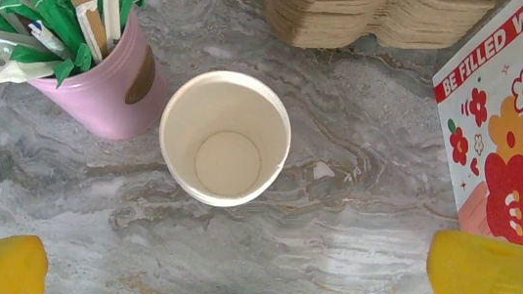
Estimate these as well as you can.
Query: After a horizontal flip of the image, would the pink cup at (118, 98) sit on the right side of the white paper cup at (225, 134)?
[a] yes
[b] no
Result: [a]
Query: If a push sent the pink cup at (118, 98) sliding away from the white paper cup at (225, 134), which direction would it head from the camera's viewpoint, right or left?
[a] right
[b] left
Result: [b]
